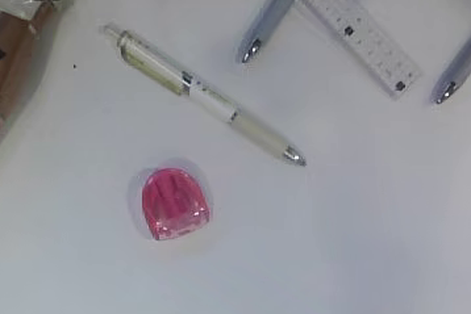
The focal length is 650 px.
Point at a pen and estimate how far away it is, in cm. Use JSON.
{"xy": [146, 58], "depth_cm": 39.8}
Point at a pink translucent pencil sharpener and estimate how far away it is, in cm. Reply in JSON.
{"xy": [176, 209], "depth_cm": 38.4}
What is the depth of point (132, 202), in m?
0.397
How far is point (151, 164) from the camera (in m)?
0.401
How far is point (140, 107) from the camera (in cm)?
40.3
